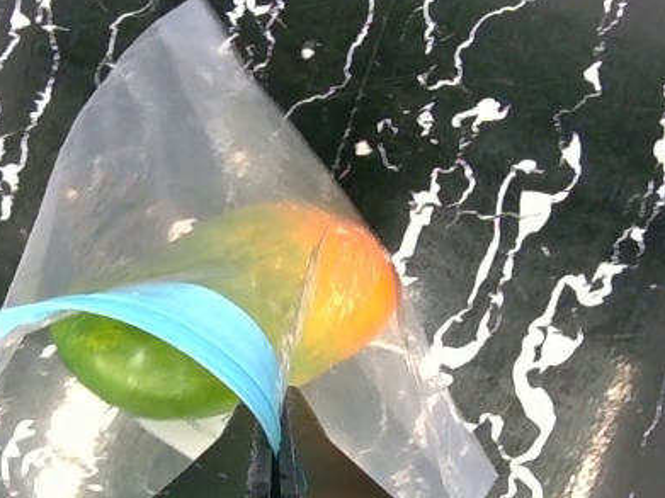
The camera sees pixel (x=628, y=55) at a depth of 302 mm.
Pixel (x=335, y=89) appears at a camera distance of 304 mm.
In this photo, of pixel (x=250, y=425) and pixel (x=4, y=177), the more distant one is pixel (x=4, y=177).
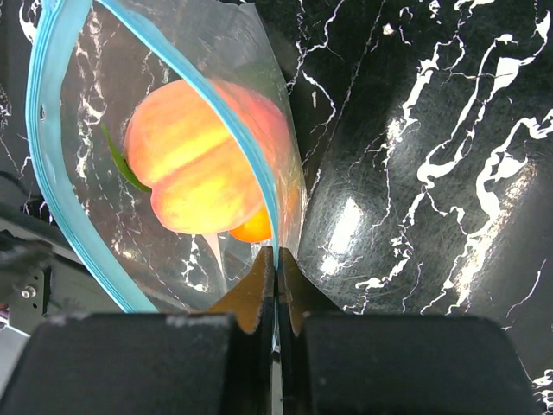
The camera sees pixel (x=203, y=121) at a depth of 137 mm.
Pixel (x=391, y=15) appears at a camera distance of 220 mm.
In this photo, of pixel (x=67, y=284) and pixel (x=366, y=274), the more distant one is pixel (x=67, y=284).
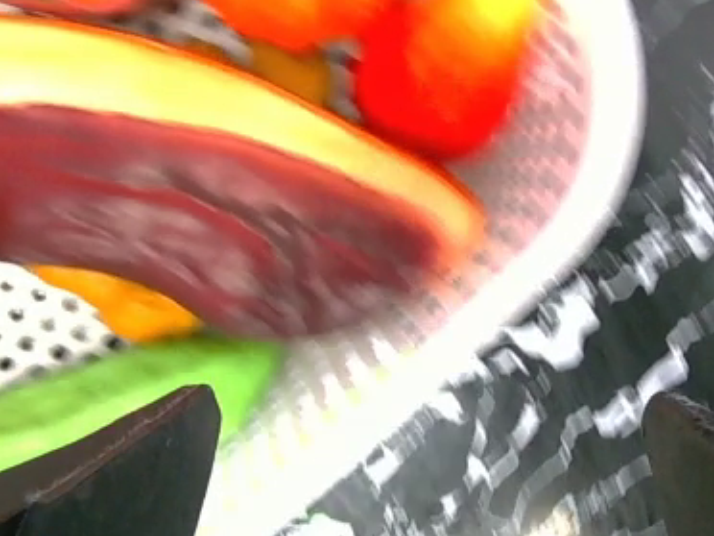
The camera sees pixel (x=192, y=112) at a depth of 245 mm.
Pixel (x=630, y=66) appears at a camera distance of 226 mm.
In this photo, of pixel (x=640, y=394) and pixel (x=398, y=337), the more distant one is pixel (x=640, y=394).
